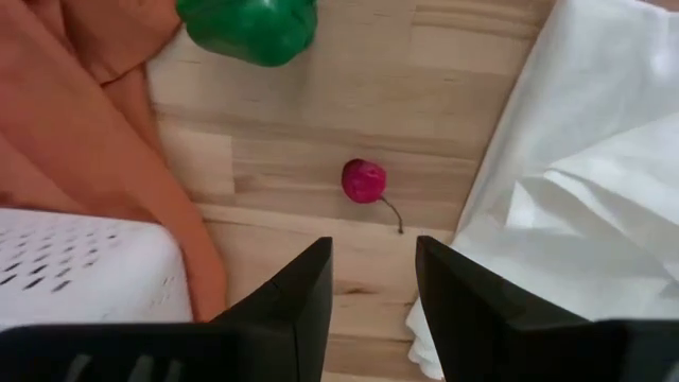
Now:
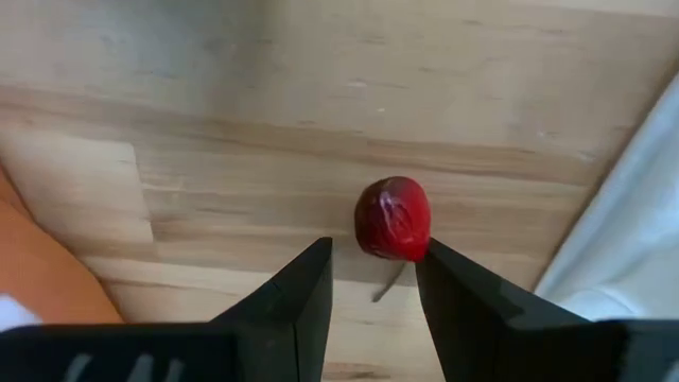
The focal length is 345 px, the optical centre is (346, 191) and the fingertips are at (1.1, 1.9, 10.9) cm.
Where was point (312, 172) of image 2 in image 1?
[327, 152]
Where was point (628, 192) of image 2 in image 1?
[495, 163]
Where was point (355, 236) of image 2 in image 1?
[344, 192]
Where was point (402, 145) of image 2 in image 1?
[377, 137]
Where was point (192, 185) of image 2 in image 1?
[260, 159]
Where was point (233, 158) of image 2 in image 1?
[285, 144]
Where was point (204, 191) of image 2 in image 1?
[267, 163]
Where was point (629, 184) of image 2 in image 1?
[495, 158]
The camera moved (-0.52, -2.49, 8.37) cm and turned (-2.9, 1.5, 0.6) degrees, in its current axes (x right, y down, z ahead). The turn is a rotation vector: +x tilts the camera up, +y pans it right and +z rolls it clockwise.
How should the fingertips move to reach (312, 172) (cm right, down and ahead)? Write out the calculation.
In image 1: (327, 152)
Lens distortion: small
With the camera's turn undone = (327, 152) rotated by (2.9, -1.5, -0.6) degrees = (317, 134)
Parallax in y = 134 - 172 = -38 px
Pixels from centre = 134 - 191 = -57 px
Depth = (focal length · move down - pixels from centre · move ahead) / parallax = (345 · (-2.49) - (-57) · 8.37) / (-38) = (-859.05 - (-477.09)) / (-38) = -381.96 / (-38) = 10.1 cm
Right of the camera = (x - centre x) · depth / focal length = (312 - 346) · 10.1 / 345 = -1.0 cm
Down from the camera = (y - centre y) · depth / focal length = (172 - 191) · 10.1 / 345 = -0.6 cm
Offset = (right, down, depth) - fingertips = (-1.0, -0.6, 10.1) - (1.1, 1.9, 10.9) = (-2.1, -2.5, -0.8) cm
Between the fingers? no
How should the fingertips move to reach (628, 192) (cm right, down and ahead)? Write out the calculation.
In image 1: (495, 163)
Lens distortion: small
With the camera's turn undone = (495, 163) rotated by (2.9, -1.5, -0.6) degrees = (485, 144)
Parallax in x = 485 - 628 = -143 px
Pixels from centre = 485 - 346 = 139 px
Depth = (focal length · move right - pixels from centre · move ahead) / parallax = (345 · (-0.52) - 139 · 8.37) / (-143) = (-179.4 - 1163.43) / (-143) = -1342.83 / (-143) = 9.4 cm
Right of the camera = (x - centre x) · depth / focal length = (628 - 346) · 9.4 / 345 = 7.7 cm
Down from the camera = (y - centre y) · depth / focal length = (192 - 191) · 9.4 / 345 = 0.0 cm
Offset = (right, down, depth) - fingertips = (7.7, 0.0, 9.4) - (1.1, 1.9, 10.9) = (6.6, -1.9, -1.5) cm
Between the fingers? no
